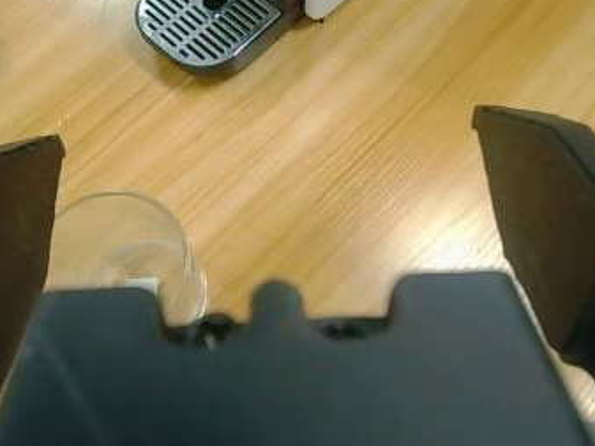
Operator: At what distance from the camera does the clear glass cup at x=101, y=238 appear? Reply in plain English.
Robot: Approximately 32.2 centimetres.
